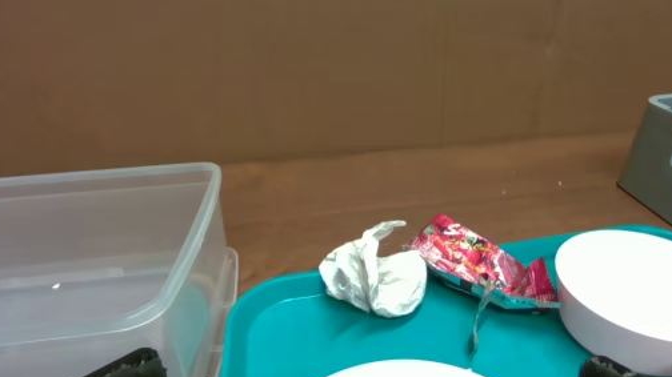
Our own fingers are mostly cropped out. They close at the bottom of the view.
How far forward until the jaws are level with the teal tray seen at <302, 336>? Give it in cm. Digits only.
18.3

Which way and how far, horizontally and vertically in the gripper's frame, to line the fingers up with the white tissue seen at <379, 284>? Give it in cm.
right 0.5, down 11.6

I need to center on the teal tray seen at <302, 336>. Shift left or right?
left

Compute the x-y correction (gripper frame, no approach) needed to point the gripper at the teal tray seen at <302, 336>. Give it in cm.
left 5.3, down 15.0

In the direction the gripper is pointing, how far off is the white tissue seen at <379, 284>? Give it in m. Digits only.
0.201

